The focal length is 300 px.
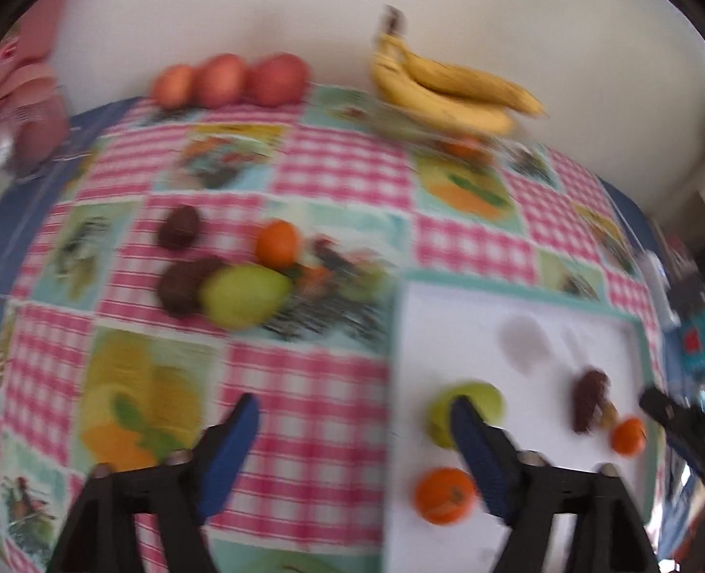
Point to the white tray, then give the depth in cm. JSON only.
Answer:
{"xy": [590, 310], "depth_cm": 20.1}

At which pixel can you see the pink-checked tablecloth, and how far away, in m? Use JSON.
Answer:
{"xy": [328, 178], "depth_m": 0.240}

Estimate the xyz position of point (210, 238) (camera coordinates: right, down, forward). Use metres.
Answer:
(-0.106, -0.038, 0.204)

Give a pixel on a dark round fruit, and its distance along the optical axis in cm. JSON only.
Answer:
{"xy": [182, 288], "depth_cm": 15.6}

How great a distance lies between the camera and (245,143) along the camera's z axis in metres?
0.256

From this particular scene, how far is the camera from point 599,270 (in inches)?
9.71

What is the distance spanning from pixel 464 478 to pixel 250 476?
0.119 m

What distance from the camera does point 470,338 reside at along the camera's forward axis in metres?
0.192

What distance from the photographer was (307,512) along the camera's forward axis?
0.130 meters

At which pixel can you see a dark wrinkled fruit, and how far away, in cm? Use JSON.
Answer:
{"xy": [590, 407], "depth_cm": 15.7}

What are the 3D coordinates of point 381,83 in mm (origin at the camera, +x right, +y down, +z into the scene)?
(26, -187, 227)

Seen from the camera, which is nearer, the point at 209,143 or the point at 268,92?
the point at 209,143

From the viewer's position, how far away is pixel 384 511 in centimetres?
13.5

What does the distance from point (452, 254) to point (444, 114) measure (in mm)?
134

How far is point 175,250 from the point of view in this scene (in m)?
0.196

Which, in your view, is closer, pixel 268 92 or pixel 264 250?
pixel 264 250

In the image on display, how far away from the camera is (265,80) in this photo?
0.869 ft

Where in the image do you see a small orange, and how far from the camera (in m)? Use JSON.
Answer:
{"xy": [277, 244], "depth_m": 0.179}

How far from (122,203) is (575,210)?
1.673 feet

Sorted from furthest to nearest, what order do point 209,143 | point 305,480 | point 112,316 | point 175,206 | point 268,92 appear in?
1. point 268,92
2. point 209,143
3. point 175,206
4. point 112,316
5. point 305,480

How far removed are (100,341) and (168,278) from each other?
0.081 metres

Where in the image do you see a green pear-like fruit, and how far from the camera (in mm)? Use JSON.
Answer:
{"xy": [243, 295], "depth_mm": 154}

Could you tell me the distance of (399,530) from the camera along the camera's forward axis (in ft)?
0.419
